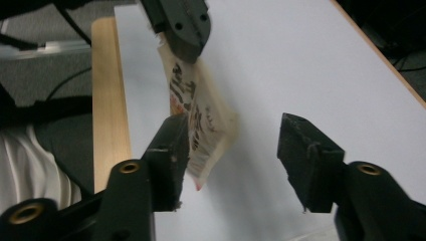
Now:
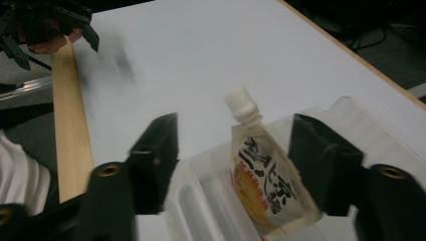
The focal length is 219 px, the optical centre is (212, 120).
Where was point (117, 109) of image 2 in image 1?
hidden
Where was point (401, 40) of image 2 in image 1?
out of view
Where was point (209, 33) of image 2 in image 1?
[272, 57]
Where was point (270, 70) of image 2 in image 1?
[339, 122]
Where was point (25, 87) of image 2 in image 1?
[47, 49]
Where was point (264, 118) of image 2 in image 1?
hidden
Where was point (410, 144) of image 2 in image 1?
out of view
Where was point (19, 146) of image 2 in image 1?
[51, 155]
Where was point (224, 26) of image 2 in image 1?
[290, 51]
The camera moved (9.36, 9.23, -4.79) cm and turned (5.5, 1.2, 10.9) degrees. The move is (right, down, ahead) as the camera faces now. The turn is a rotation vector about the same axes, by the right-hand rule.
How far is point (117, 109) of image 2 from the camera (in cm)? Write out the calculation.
In image 1: hidden, so can't triangulate
Estimated depth ≈ 36.0 cm
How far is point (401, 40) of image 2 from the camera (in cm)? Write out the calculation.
In image 1: out of view, so can't triangulate
Estimated depth ≈ 149.8 cm
